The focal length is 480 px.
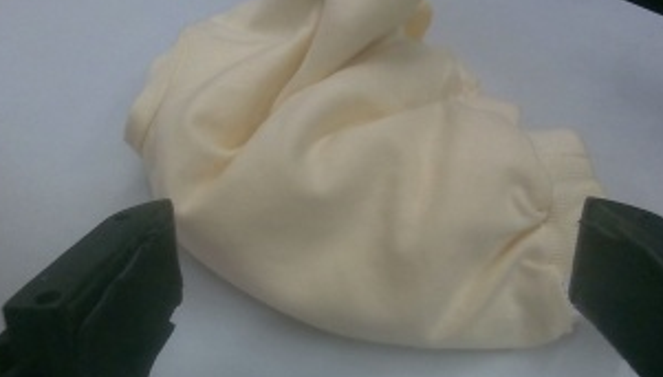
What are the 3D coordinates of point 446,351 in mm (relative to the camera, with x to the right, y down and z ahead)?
(46, 66, 194)

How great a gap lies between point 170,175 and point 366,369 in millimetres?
104

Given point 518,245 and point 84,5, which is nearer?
point 518,245

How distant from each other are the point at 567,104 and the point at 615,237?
12.09 inches

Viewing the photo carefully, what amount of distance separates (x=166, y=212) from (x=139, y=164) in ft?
0.550

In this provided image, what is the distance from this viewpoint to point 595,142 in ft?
1.058

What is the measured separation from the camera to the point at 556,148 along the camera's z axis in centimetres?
19.1

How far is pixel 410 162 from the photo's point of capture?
0.179 meters

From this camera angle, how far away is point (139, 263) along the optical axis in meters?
0.075

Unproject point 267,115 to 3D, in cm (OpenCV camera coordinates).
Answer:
(-2.7, -3.0, 20.0)

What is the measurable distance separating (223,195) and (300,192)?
0.028 meters

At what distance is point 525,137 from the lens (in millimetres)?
185

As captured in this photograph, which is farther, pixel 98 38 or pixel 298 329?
pixel 98 38

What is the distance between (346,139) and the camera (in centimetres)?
18.2

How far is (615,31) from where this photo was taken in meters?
0.462

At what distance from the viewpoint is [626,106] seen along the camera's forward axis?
0.364 metres

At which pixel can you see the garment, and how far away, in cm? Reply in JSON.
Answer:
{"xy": [357, 170], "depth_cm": 17.5}
